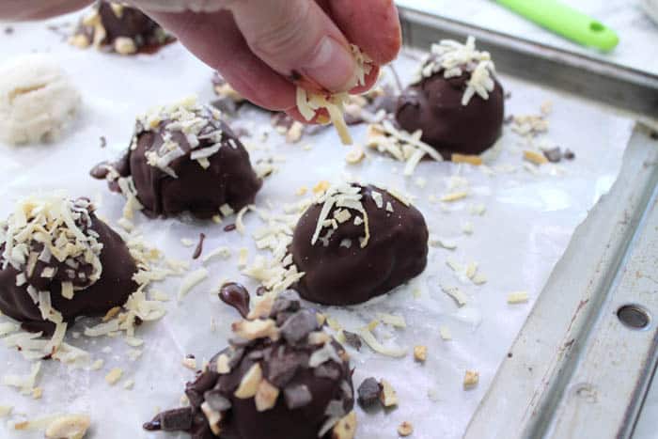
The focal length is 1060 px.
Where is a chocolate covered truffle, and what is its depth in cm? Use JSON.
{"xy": [184, 164], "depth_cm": 27.5}
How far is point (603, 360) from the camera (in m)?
0.239
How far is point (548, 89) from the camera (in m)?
0.329
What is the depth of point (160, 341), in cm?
25.1
